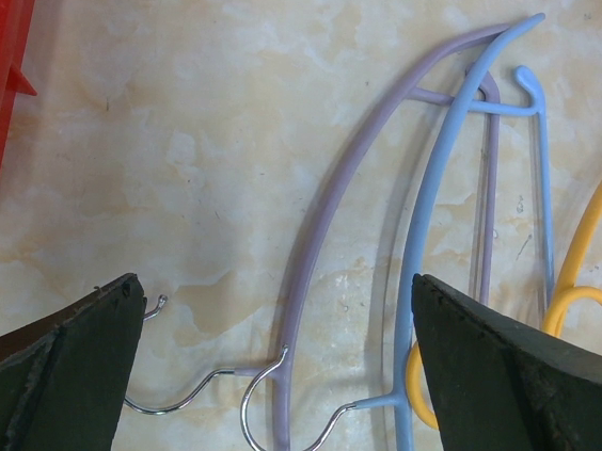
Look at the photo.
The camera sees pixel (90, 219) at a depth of 21.4 cm.
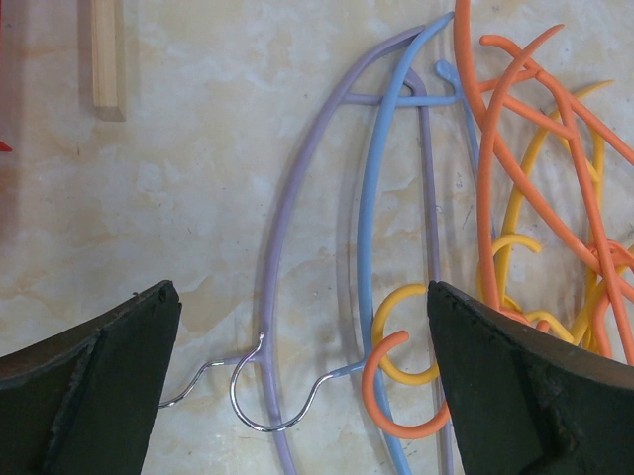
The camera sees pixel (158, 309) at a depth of 12.6 cm.
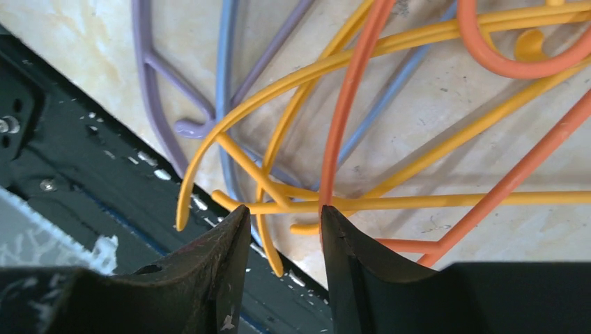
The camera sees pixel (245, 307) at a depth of 24.5 cm.
